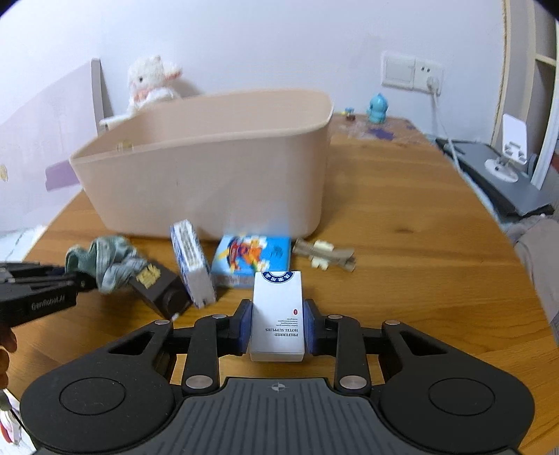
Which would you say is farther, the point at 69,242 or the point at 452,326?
the point at 69,242

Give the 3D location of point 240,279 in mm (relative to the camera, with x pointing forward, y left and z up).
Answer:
(216, 30, -28)

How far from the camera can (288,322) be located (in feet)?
0.442

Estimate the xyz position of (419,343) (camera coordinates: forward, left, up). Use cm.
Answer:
(7.5, -4.9, -3.3)

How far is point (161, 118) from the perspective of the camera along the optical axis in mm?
360

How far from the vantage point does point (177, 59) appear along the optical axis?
534 mm

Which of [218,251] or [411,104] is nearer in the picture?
[218,251]

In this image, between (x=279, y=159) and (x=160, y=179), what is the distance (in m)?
0.107

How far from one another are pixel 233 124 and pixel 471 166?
1.706 ft

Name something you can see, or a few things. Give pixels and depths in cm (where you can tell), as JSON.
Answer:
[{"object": "blue figurine", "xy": [377, 108], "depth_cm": 52.7}, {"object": "white box", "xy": [277, 308], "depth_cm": 14.1}, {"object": "blue cartoon box", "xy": [253, 255], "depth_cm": 22.4}, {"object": "white phone stand", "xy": [506, 161]}, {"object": "beige hair clip", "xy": [324, 253], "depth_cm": 23.7}]

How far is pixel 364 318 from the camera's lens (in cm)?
19.5

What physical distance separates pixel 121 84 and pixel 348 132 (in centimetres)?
66.8

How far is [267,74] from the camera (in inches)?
22.20

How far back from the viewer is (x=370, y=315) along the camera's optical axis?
196 mm

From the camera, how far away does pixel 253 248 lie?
0.230 metres

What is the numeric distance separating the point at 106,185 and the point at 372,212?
298mm

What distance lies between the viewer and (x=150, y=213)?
0.246 meters

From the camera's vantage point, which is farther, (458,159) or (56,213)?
(56,213)
